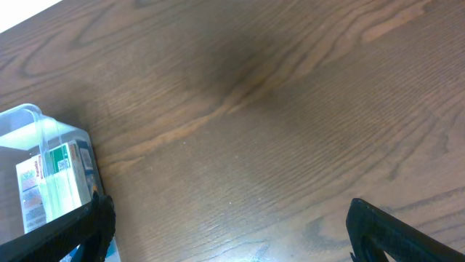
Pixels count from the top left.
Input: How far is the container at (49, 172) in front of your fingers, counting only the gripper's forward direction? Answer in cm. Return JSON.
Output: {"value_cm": 18.1}
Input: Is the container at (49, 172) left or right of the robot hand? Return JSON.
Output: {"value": "left"}
